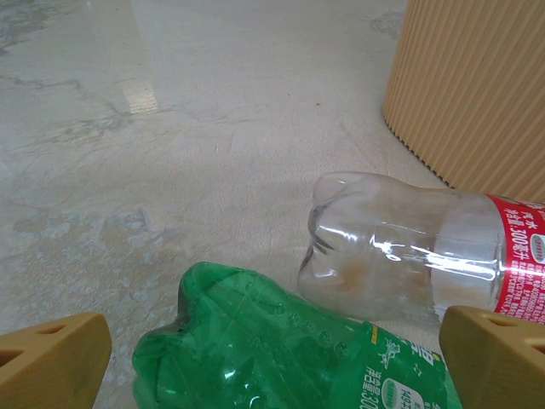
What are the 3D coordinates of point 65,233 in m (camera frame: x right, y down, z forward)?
(-0.114, 0.018, 0.184)

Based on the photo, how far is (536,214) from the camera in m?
0.120

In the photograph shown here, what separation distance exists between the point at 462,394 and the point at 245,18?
0.369 metres

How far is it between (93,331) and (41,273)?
0.107 m

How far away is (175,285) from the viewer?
0.545 ft

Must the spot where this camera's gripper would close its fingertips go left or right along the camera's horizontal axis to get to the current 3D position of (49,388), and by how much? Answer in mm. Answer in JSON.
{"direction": "left", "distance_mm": 49}

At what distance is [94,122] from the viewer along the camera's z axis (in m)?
0.243

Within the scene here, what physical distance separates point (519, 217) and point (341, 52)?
0.240 meters

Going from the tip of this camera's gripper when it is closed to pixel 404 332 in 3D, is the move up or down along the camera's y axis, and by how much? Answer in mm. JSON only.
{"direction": "down", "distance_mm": 26}

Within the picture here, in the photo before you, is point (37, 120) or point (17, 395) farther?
point (37, 120)

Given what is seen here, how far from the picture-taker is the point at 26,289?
163 mm

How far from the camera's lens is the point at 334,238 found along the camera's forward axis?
13.8 centimetres

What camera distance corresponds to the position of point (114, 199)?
0.199 m

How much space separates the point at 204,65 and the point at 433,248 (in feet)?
0.805

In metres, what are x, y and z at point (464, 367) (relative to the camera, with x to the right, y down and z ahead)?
(0.049, 0.041, 0.082)

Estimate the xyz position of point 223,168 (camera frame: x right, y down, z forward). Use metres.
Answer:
(-0.030, -0.022, 0.216)

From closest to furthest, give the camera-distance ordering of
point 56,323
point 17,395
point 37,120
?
point 17,395 → point 56,323 → point 37,120

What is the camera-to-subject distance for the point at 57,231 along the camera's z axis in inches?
7.26

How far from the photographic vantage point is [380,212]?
0.454 ft

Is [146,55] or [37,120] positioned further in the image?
[146,55]

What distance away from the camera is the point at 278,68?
290 millimetres

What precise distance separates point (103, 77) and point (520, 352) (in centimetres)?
31.5

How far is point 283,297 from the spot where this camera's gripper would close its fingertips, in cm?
2.5

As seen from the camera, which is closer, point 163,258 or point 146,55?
point 163,258

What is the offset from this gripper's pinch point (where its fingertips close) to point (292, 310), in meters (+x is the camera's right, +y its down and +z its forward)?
(0.007, 0.003, 0.022)

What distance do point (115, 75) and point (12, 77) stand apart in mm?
85

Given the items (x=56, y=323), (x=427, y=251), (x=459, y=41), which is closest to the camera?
(x=56, y=323)
